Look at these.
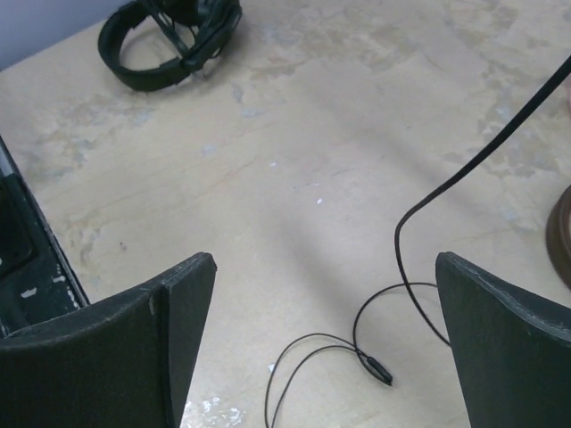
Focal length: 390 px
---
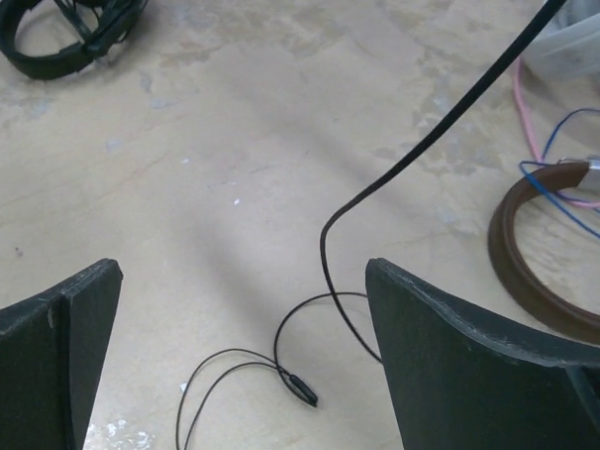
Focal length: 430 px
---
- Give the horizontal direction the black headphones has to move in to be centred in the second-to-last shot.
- Right
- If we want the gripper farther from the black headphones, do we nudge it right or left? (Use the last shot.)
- Right
